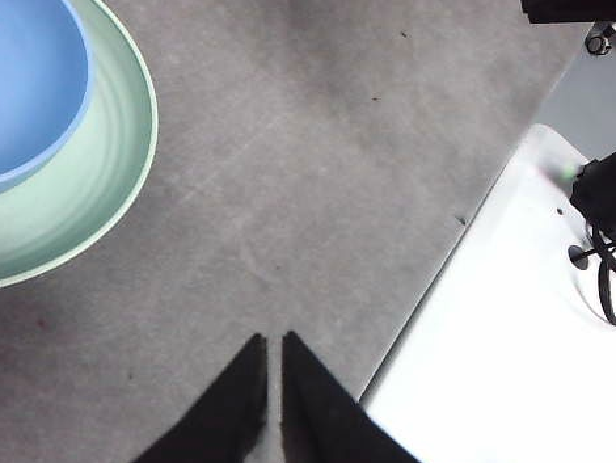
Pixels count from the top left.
How far away does the spot at <81, 8> sit from the point where this was shot? No need to be exact. ~12 inches
In this image, is the spot at <514, 92> over 48 inches away from the camera? Answer yes or no. no
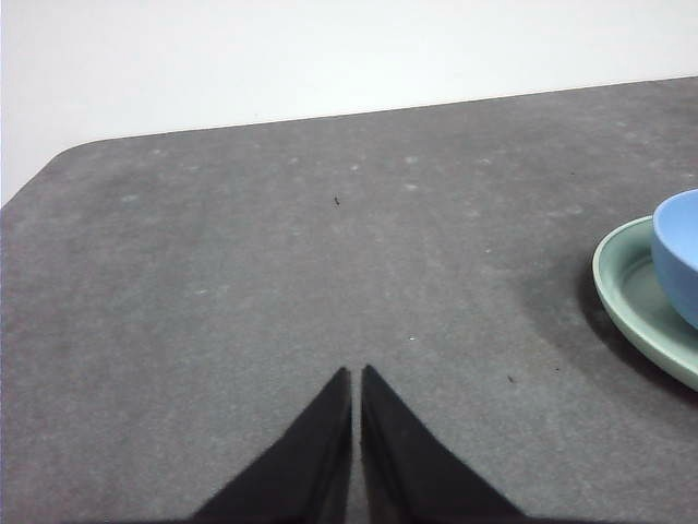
How far away does the spot at <311, 174> sit from the point where this was shot? No need to be exact. ~21 inches
In this image, is the spot at <384, 153> over 11 inches away from the camera? Answer yes or no. yes
